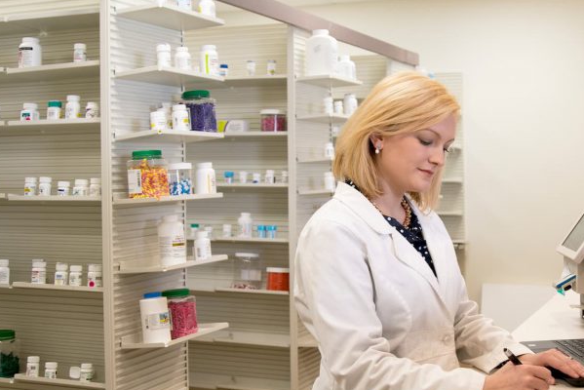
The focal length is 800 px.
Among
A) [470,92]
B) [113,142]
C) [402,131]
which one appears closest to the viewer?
[402,131]

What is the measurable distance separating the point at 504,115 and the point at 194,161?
3.26 m

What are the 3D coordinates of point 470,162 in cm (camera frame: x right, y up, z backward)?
(162, 30, -721)

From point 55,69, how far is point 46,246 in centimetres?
82

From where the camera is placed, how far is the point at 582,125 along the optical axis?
22.2ft

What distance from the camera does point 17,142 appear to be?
3802mm

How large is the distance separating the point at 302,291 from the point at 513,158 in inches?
219

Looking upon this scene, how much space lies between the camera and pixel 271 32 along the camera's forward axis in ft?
16.2

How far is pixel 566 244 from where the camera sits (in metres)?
2.98

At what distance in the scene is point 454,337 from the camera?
2.14 meters

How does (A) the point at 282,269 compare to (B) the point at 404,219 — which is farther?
(A) the point at 282,269

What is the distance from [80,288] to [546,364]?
2.11 m

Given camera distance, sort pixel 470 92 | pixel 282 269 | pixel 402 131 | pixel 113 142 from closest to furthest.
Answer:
pixel 402 131
pixel 113 142
pixel 282 269
pixel 470 92

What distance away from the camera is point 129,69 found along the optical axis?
342 centimetres

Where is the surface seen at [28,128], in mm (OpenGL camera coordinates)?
(-1153, 292, -3676)

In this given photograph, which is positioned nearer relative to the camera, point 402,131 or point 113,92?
point 402,131

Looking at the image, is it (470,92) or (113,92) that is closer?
(113,92)

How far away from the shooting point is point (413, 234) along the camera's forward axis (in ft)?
6.69

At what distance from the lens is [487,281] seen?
713 cm

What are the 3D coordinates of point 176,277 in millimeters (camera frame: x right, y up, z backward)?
(-520, -376, -3707)

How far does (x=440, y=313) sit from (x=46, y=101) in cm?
241

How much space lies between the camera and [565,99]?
6849mm

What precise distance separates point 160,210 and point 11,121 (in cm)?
71
